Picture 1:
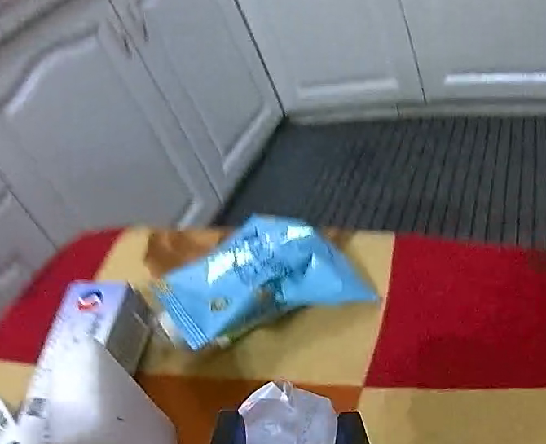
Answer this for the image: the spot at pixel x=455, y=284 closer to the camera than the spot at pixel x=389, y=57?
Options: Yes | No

Yes

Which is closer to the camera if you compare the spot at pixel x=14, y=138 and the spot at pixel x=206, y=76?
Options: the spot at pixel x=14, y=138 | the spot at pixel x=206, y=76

the spot at pixel x=14, y=138

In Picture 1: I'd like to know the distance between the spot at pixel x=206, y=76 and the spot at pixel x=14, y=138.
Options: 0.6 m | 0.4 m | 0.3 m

0.6 m

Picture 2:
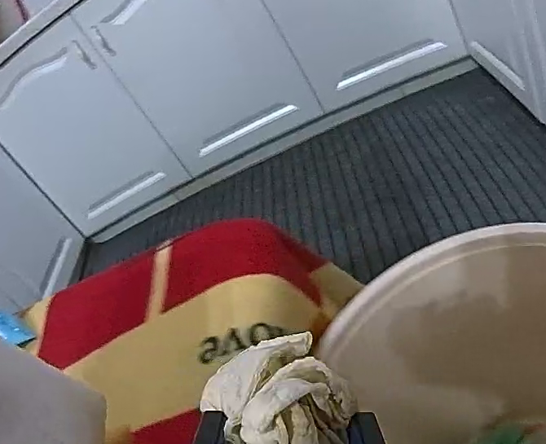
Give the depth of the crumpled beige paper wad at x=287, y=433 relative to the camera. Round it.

0.1 m

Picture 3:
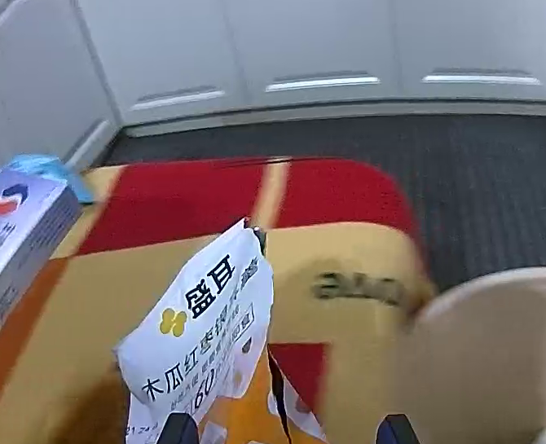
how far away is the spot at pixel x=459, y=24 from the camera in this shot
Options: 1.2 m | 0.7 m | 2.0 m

1.2 m

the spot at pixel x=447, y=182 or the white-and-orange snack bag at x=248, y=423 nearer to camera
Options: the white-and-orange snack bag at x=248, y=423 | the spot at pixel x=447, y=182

the white-and-orange snack bag at x=248, y=423

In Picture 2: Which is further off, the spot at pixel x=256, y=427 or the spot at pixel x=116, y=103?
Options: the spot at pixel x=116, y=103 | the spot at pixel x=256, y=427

the spot at pixel x=116, y=103

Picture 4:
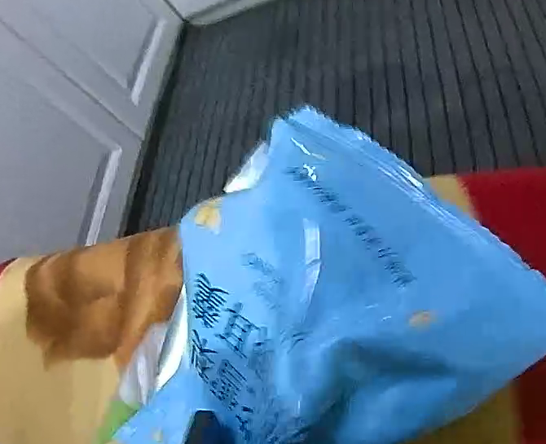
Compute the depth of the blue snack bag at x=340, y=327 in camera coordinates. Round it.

0.1 m

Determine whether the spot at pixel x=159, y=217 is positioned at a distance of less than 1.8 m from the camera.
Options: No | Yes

Yes

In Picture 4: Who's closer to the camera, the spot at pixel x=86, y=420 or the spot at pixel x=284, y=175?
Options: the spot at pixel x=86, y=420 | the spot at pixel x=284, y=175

the spot at pixel x=284, y=175

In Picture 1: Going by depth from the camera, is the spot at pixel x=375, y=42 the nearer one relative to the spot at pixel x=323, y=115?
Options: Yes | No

Yes

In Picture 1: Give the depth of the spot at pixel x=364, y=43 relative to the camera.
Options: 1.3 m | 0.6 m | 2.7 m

1.3 m

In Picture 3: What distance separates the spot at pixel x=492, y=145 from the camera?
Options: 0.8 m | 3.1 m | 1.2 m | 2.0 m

1.2 m

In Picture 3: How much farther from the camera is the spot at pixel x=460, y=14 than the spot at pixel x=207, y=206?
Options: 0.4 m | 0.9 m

0.9 m

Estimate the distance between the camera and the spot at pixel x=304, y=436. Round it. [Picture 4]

0.1 m

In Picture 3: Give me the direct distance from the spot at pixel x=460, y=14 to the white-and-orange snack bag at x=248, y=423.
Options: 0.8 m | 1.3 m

1.3 m

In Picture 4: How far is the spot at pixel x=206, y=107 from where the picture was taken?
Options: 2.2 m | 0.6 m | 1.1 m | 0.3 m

1.1 m

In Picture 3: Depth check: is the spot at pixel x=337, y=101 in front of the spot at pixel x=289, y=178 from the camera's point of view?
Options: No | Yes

No

